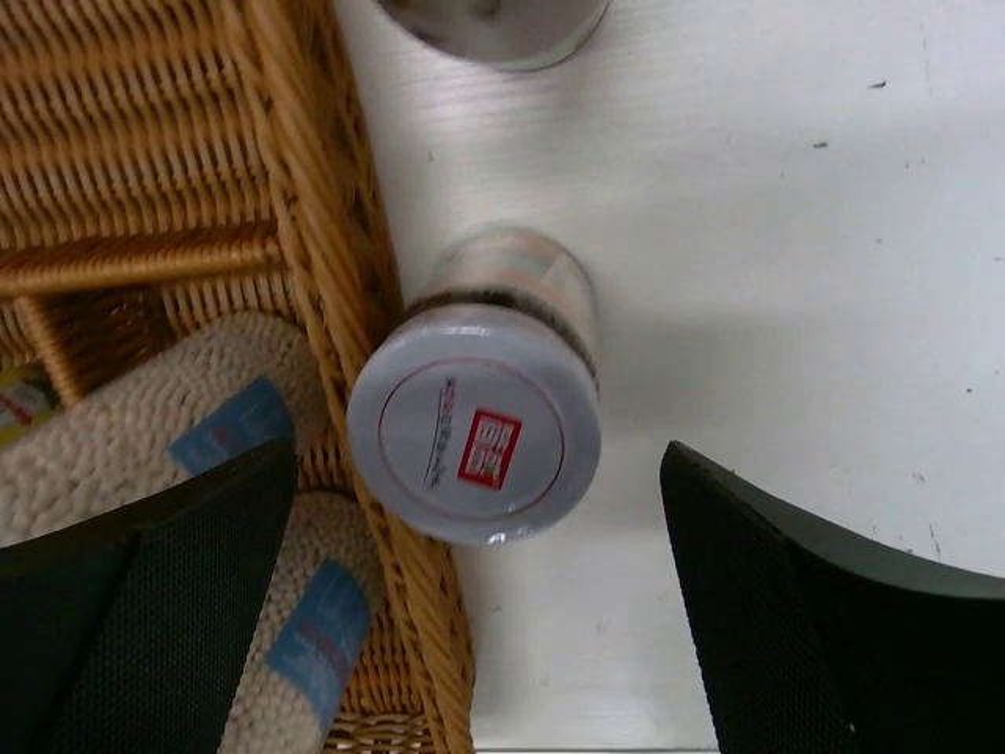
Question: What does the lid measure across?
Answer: 2in.

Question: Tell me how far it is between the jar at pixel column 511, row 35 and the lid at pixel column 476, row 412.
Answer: 3in.

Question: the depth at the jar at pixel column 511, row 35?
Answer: 4in.

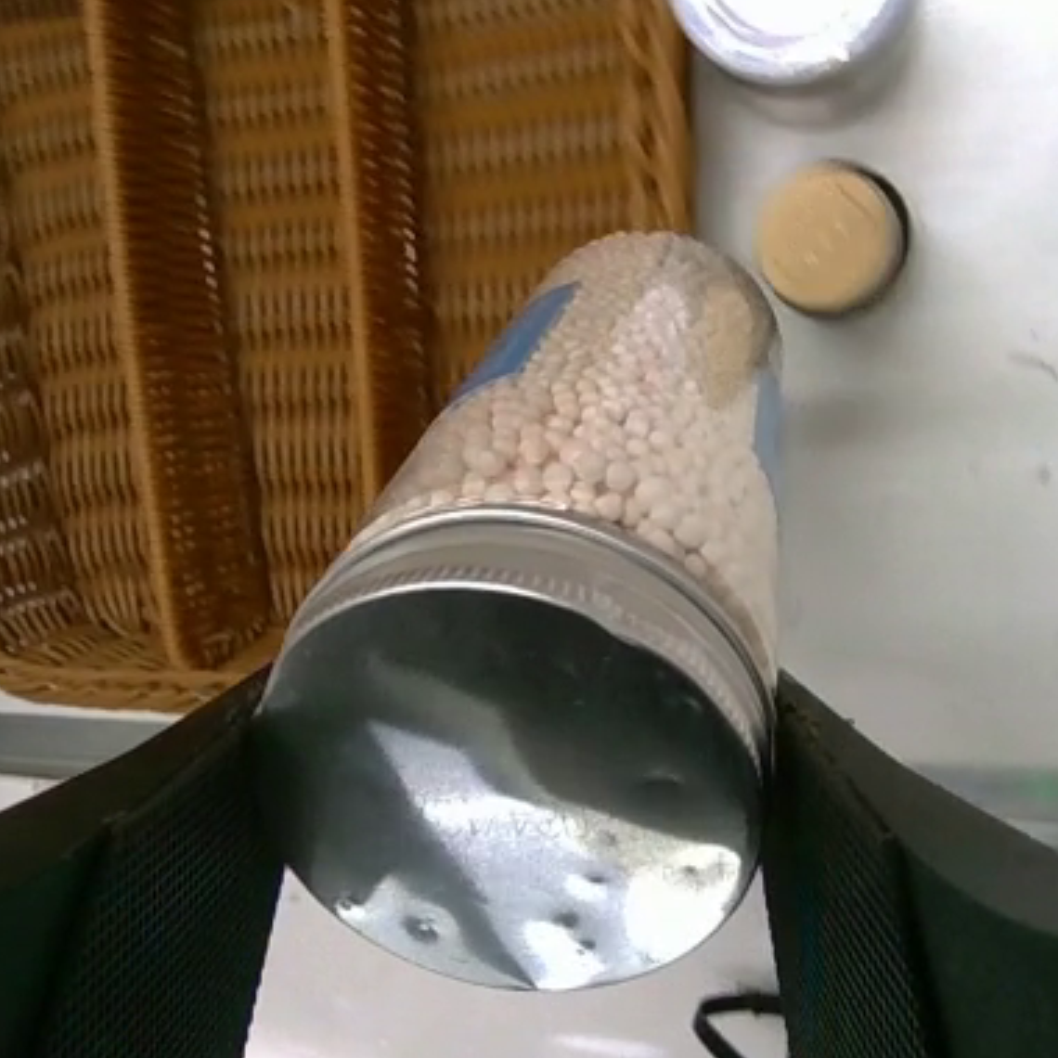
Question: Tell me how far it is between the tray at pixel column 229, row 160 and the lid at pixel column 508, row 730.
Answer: 14in.

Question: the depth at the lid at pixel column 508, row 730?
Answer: 4in.

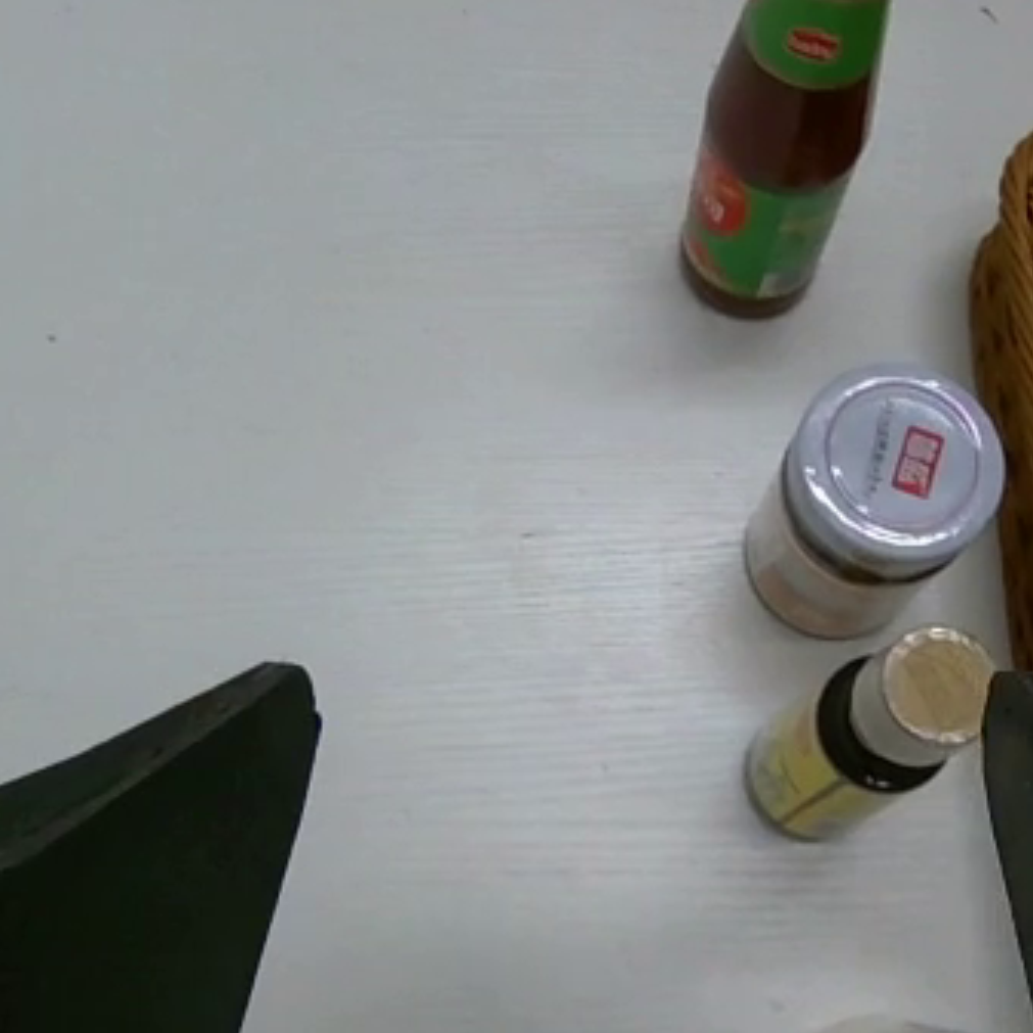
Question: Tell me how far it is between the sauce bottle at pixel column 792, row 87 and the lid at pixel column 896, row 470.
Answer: 4in.

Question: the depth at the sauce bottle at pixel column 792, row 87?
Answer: 13in.

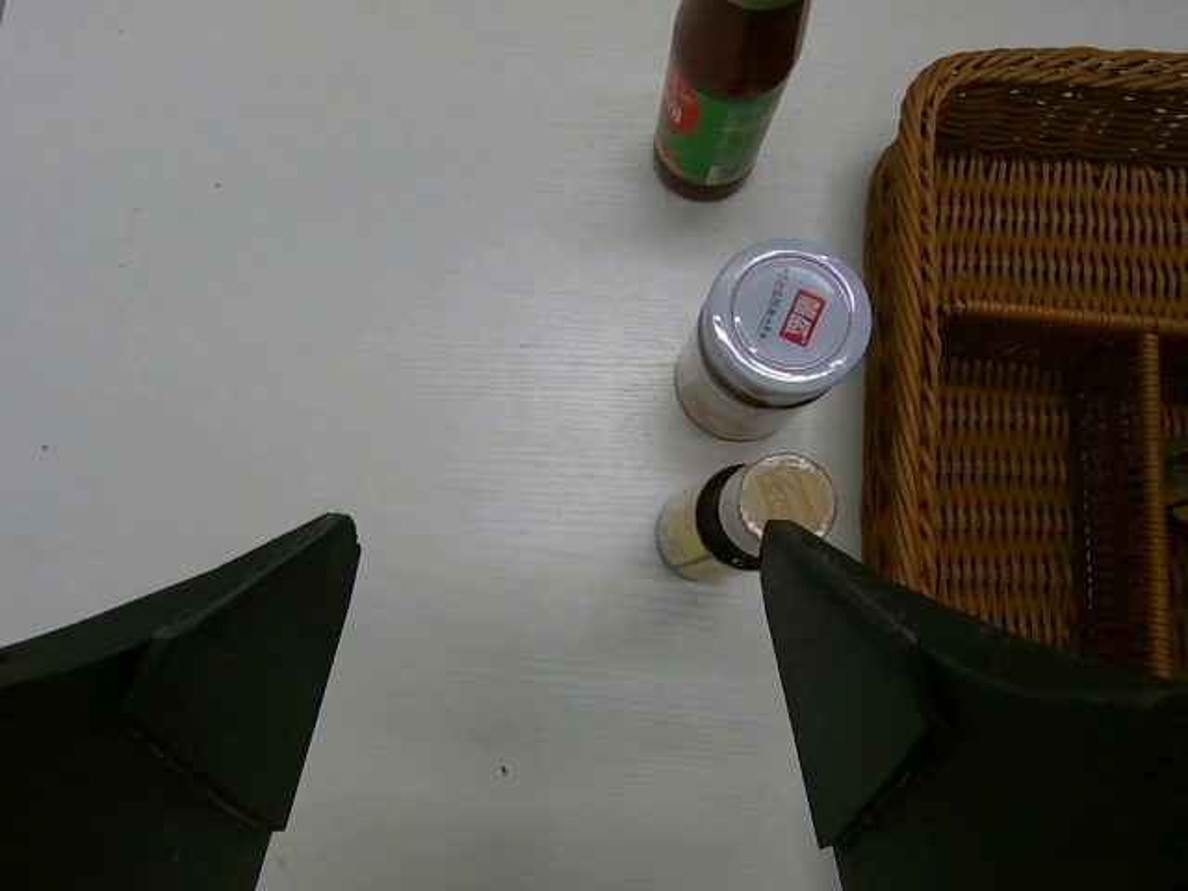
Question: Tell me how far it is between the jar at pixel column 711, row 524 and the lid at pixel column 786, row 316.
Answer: 4in.

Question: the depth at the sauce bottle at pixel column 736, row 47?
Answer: 11in.

